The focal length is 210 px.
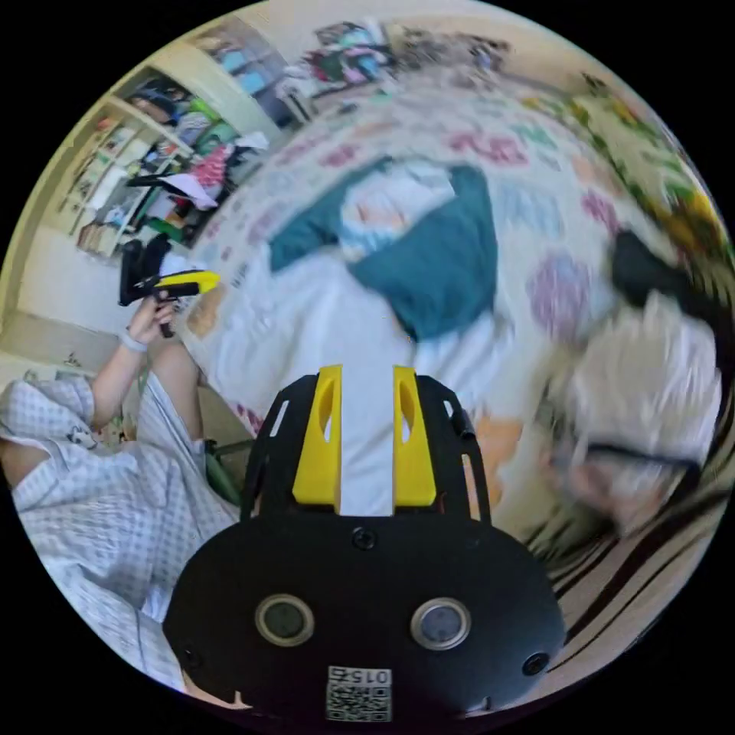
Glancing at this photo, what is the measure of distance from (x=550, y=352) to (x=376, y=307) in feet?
0.766

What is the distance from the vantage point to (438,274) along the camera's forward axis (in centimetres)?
25.7

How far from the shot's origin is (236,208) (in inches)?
19.87

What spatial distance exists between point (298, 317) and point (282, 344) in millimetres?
50

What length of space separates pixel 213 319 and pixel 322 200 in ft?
1.187

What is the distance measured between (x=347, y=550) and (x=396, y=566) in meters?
0.012

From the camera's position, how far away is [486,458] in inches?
8.58

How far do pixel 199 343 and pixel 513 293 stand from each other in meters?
0.633

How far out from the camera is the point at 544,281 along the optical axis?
21.2 cm

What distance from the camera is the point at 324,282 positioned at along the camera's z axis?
12.50 inches

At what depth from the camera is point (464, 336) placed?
241 millimetres

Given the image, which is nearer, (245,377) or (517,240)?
(517,240)

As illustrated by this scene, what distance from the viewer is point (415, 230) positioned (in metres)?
0.277

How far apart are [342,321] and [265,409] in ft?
0.621

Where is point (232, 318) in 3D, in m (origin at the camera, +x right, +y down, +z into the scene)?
(-0.287, -0.116, 0.392)

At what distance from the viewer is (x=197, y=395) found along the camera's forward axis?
1.496ft

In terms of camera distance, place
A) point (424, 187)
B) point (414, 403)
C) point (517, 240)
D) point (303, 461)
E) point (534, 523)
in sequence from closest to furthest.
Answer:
point (303, 461), point (414, 403), point (534, 523), point (517, 240), point (424, 187)

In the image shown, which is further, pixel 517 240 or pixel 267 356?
pixel 267 356

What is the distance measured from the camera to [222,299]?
421 mm

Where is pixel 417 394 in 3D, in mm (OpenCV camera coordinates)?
(22, 10, 96)

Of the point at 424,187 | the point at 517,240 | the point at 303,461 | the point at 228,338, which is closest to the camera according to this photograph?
the point at 303,461

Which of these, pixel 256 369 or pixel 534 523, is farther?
pixel 256 369

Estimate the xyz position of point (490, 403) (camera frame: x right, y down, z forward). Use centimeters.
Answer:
(13.9, 3.4, 22.2)
